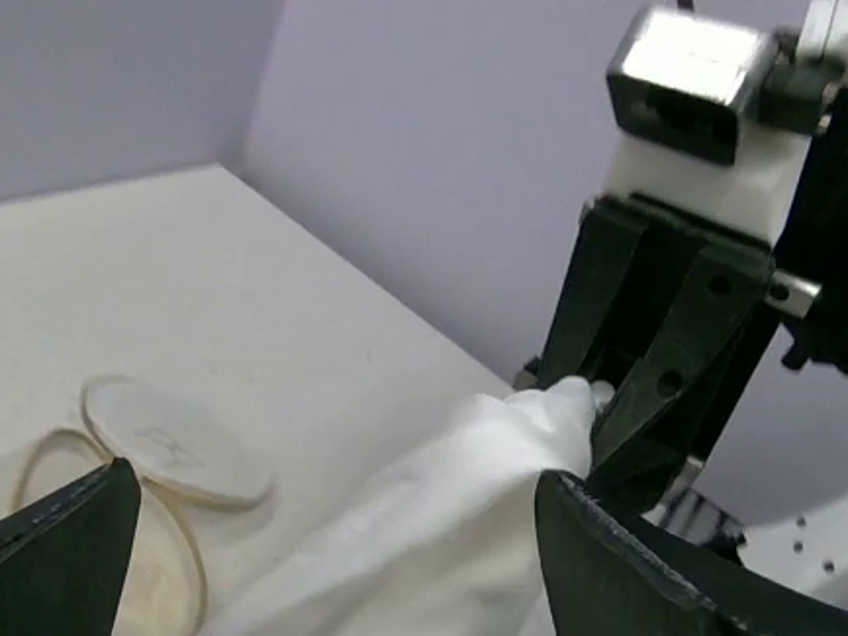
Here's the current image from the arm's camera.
Find: distance between gripper tips and the white cloth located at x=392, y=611. (Unit: centimeters) Format: JSON
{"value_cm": 5.6}
